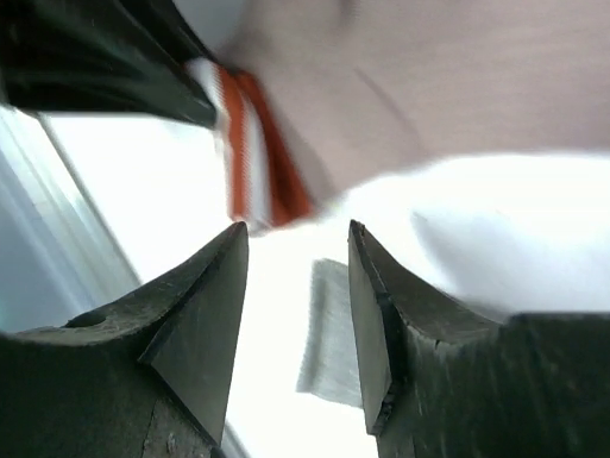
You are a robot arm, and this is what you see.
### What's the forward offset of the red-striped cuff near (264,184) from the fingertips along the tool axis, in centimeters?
~3.0 cm

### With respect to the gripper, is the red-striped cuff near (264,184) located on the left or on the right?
left

